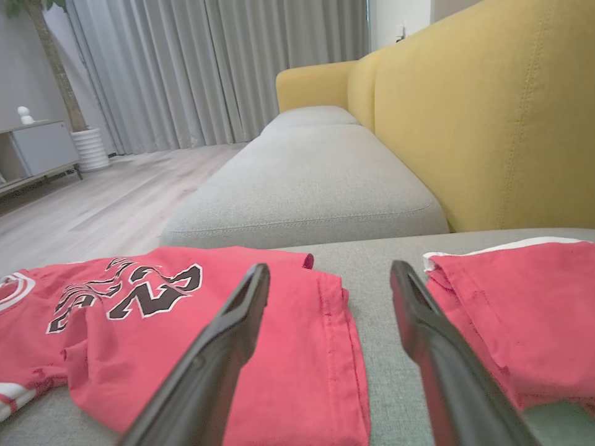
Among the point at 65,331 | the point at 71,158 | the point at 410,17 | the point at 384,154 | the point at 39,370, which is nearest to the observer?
the point at 39,370

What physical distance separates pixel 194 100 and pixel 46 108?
1.28 metres

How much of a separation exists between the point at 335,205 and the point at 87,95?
12.543 feet

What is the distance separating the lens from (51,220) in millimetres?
1822

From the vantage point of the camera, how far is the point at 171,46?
3.27 metres

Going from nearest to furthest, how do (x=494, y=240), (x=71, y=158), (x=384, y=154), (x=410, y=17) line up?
(x=494, y=240) < (x=384, y=154) < (x=410, y=17) < (x=71, y=158)

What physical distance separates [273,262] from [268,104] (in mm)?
3399

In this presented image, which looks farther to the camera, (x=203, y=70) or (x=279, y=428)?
(x=203, y=70)

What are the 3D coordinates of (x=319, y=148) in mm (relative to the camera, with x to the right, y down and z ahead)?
(67, -221, 927)

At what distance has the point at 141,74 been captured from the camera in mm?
3374

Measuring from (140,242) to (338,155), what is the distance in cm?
100.3

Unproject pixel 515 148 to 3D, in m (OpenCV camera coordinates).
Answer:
(0.320, -0.111, 0.426)

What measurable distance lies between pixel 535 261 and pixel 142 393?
0.29 metres

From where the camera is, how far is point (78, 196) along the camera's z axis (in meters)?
2.24

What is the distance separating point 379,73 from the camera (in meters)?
1.28

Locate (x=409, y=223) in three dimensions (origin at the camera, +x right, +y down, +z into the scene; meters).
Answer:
(0.200, 0.000, 0.528)

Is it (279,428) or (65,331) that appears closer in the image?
(279,428)

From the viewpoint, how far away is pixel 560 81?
372 millimetres

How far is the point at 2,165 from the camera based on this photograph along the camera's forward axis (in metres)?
2.22

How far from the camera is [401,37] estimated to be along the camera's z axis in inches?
76.72

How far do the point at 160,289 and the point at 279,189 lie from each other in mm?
381

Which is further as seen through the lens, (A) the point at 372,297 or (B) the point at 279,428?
(A) the point at 372,297

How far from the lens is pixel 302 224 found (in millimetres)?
543
